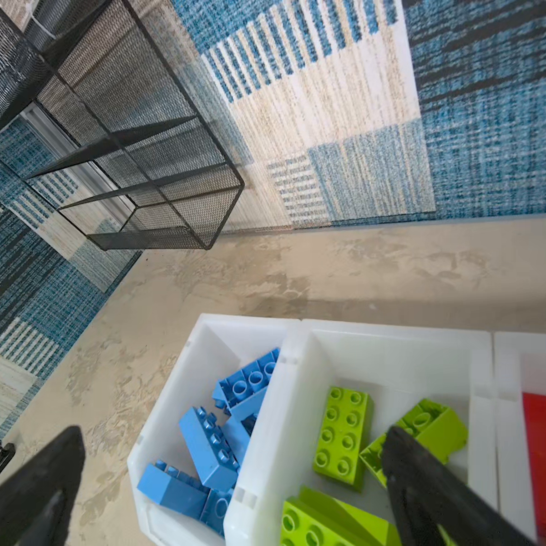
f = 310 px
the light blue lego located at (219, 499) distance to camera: 263 mm
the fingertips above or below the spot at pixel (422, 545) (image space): Above
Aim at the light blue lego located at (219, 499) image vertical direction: Down
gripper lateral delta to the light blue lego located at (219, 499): Left: 11 mm
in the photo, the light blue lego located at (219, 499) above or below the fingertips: Below
